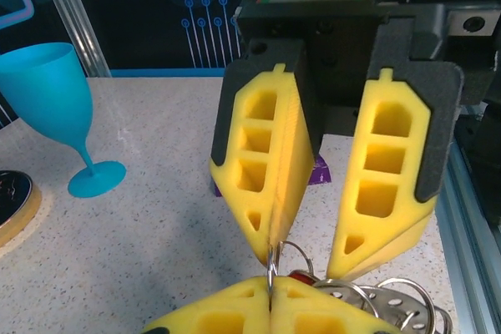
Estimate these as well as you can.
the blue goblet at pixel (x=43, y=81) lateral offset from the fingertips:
0.221 m to the left
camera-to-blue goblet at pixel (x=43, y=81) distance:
0.309 m
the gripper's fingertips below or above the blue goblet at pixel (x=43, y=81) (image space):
below
